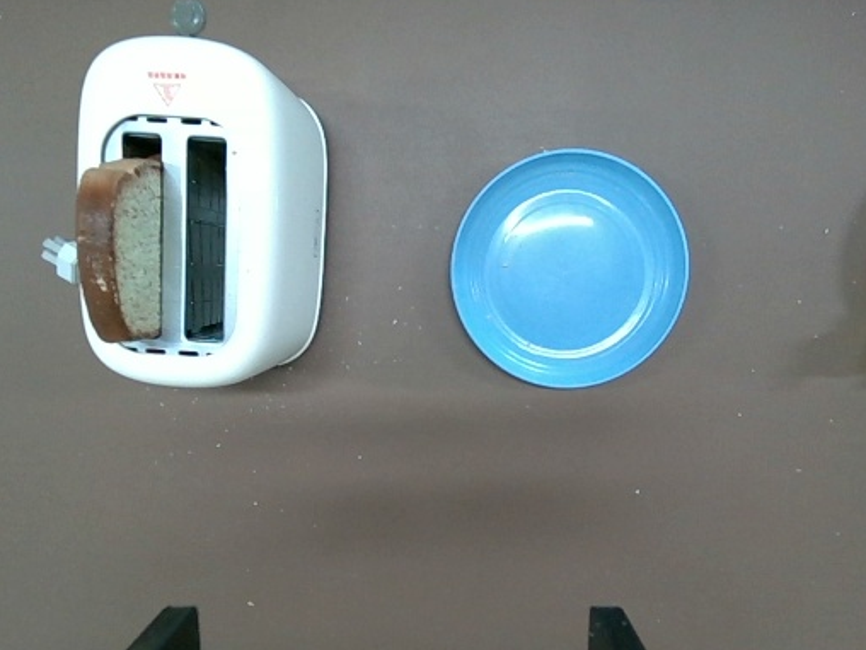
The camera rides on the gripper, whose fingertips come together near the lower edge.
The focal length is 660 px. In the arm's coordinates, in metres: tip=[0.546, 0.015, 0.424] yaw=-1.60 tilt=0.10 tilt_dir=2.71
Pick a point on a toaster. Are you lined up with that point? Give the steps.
Toaster: at (184, 99)
Where the gripper would land: (446, 354)
Offset right in the image ≈ -0.155 m
Offset up in the image ≈ 0.186 m
Image right, in the arm's axes = (cos(yaw), sin(yaw)) = (cos(-1.60), sin(-1.60)) = (-0.029, -1.000)
Image up, in the arm's axes = (-sin(yaw), cos(yaw)) = (1.000, -0.029)
Move = offset right × image right + offset up × image up = -0.155 × (-0.029, -1.000) + 0.186 × (1.000, -0.029) = (0.190, 0.150) m
Goal = tip + move = (0.546, 0.015) + (0.190, 0.150) = (0.736, 0.165) m
Distance to move = √(0.190² + 0.150²) = 0.242 m
Lined up (within 0.02 m)? 0.242 ≥ 0.02, so no
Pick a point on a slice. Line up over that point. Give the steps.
Slice: at (120, 193)
Where the gripper would land: (446, 354)
Offset right in the image ≈ -0.171 m
Offset up in the image ≈ 0.125 m
Image right, in the arm's axes = (cos(yaw), sin(yaw)) = (cos(-1.60), sin(-1.60)) = (-0.029, -1.000)
Image up, in the arm's axes = (-sin(yaw), cos(yaw)) = (1.000, -0.029)
Move = offset right × image right + offset up × image up = -0.171 × (-0.029, -1.000) + 0.125 × (1.000, -0.029) = (0.130, 0.167) m
Goal = tip + move = (0.546, 0.015) + (0.130, 0.167) = (0.676, 0.182) m
Distance to move = √(0.130² + 0.167²) = 0.212 m
Lined up before moving (within 0.02 m)? 0.212 ≥ 0.02, so no
